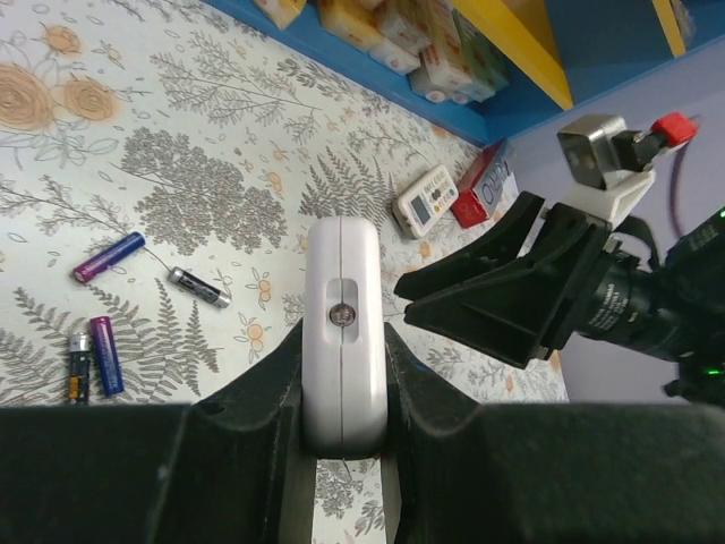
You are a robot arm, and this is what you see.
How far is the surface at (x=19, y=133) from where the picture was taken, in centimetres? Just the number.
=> 24
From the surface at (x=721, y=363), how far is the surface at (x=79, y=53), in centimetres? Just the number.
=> 46
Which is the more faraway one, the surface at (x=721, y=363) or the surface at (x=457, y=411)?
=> surface at (x=721, y=363)
